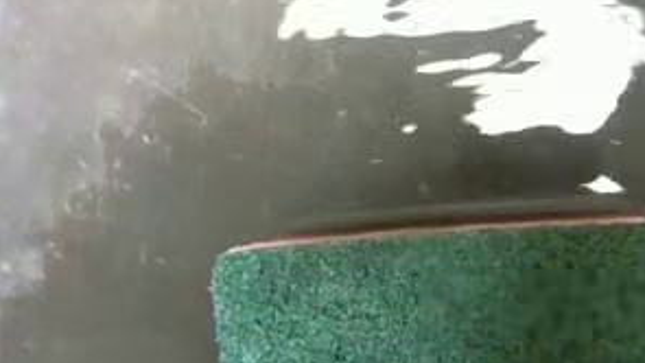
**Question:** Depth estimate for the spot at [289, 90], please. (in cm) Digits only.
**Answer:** 11.7

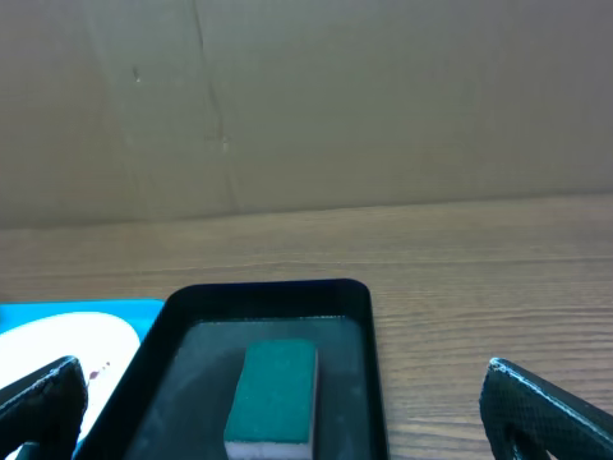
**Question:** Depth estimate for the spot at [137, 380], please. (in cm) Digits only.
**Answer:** 31.4

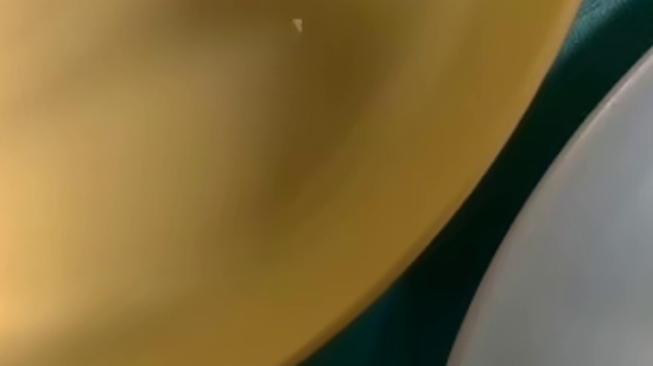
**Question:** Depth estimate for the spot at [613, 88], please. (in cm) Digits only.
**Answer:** 8.8

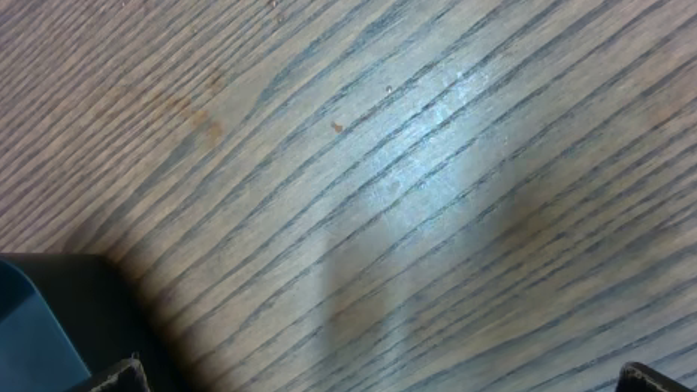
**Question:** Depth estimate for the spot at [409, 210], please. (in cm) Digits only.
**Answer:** 16.7

